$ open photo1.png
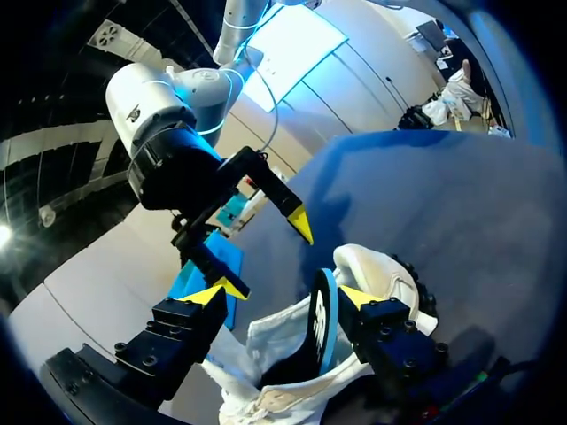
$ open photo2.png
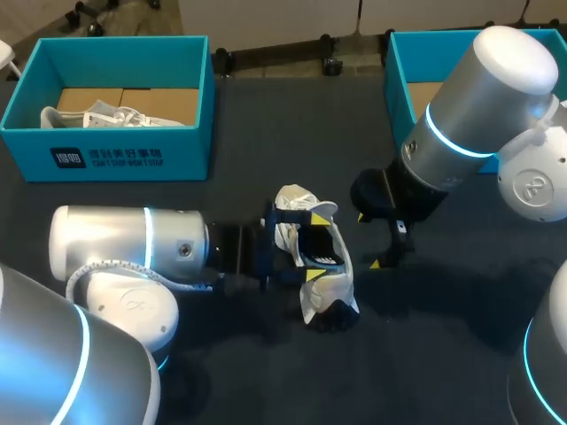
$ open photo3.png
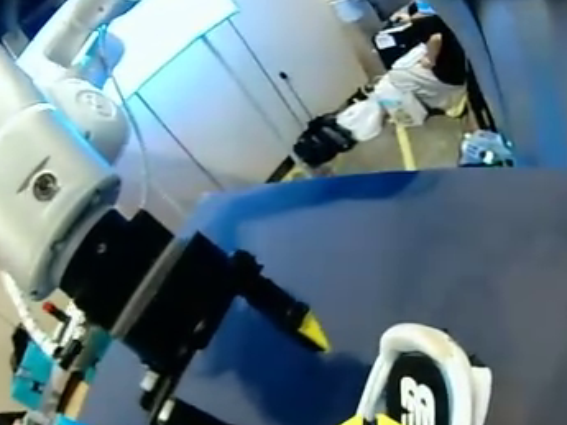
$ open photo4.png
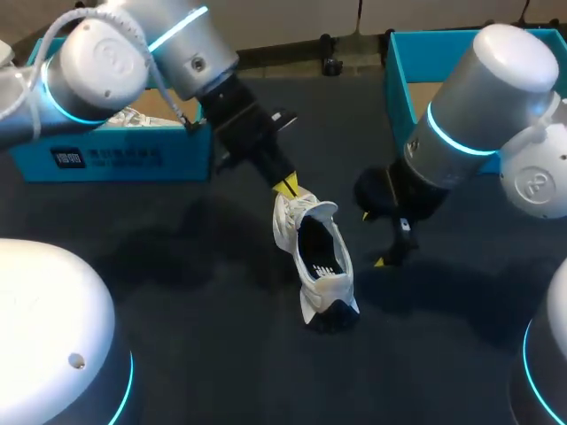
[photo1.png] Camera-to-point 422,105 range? 1.461 meters
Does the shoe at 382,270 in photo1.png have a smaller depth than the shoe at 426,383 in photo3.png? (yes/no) yes
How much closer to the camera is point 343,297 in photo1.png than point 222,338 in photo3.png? 0.445 meters
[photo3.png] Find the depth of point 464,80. 1.750 meters
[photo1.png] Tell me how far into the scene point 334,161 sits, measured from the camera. 0.624 meters
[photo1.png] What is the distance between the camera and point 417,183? 0.249 meters
